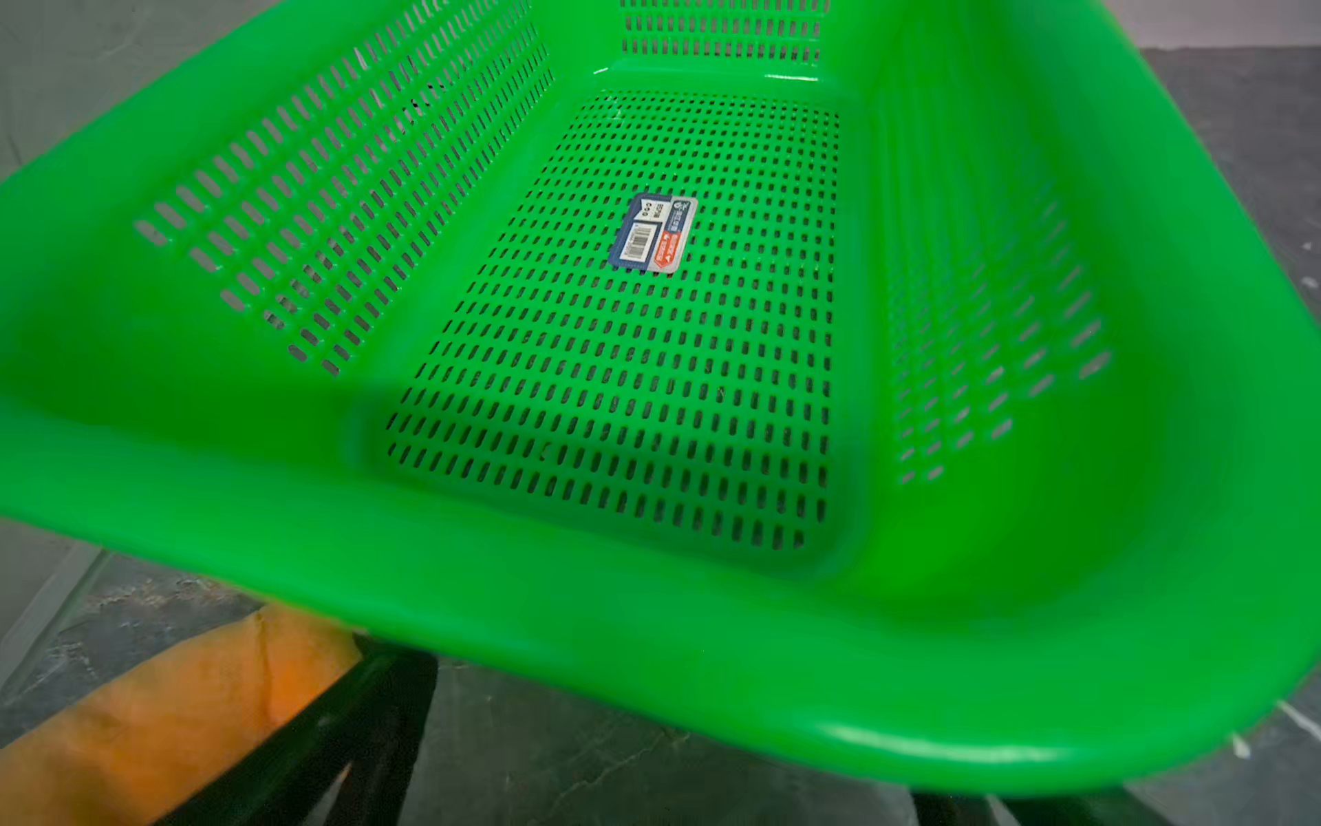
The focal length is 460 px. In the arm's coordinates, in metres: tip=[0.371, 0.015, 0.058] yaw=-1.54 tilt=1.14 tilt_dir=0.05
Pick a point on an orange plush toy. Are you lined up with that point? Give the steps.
Orange plush toy: at (177, 715)
Spot straight below the gripper: (668, 689)
Error right in the picture ≈ -0.108 m
Error up in the picture ≈ -0.008 m
Picture right, in the arm's axes = (cos(yaw), sin(yaw)) = (cos(-1.54), sin(-1.54)) = (0.031, -1.000)
Picture up, in the arm's axes = (-sin(yaw), cos(yaw)) = (1.000, 0.031)
Move = error right · picture right + error up · picture up = -0.108 · (0.031, -1.000) + (-0.008) · (1.000, 0.031) = (-0.011, 0.108) m
New position = tip + move = (0.371, 0.015) + (-0.011, 0.108) = (0.360, 0.123) m
Distance to move = √((-0.011)² + 0.108²) = 0.109 m
Lined up (within 0.02 m)? 0.109 ≥ 0.02, so no
